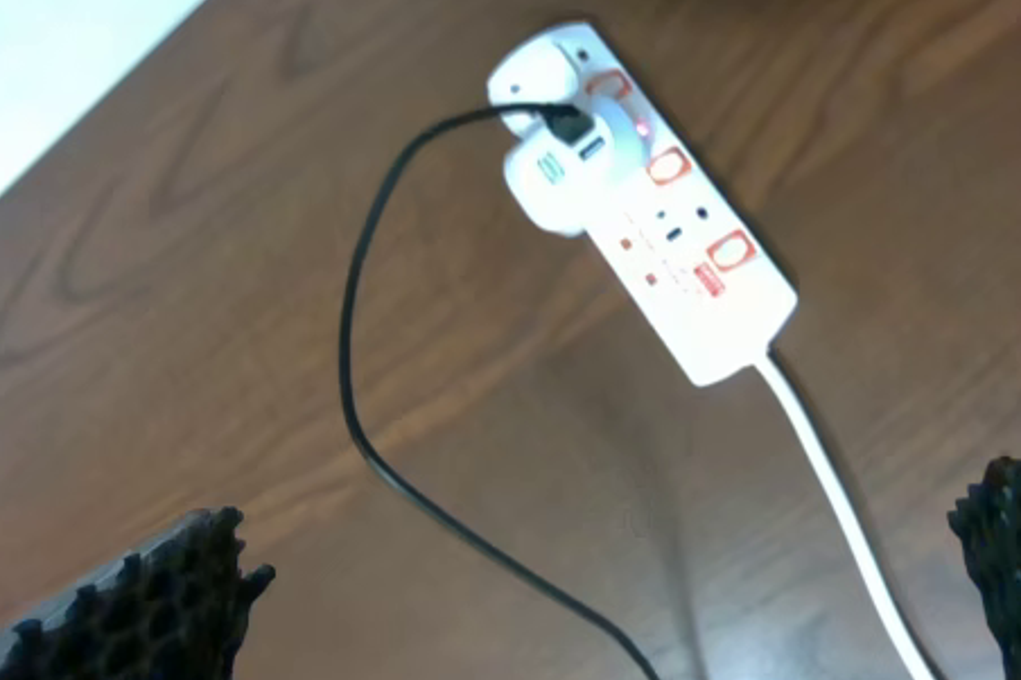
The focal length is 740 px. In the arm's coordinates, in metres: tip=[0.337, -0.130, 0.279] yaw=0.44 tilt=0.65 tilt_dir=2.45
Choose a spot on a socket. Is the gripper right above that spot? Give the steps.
Socket: at (649, 220)
Going straight down, the gripper lands at: (756, 432)
Offset right in the picture: about -0.048 m
Offset up in the picture: about 0.105 m
Picture right, in the arm's axes = (cos(yaw), sin(yaw)) = (cos(0.44), sin(0.44)) = (0.905, 0.426)
Picture up, in the arm's axes = (-sin(yaw), cos(yaw)) = (-0.426, 0.905)
Move = offset right * picture right + offset up * picture up = -0.048 * (0.905, 0.426) + 0.105 * (-0.426, 0.905) = (-0.088, 0.075) m
Goal = tip + move = (0.337, -0.130) + (-0.088, 0.075) = (0.249, -0.055) m
Length of the move = sqrt((-0.088)^2 + 0.075^2) = 0.116 m
Lined up (within 0.02 m)? 0.116 >= 0.02, so no
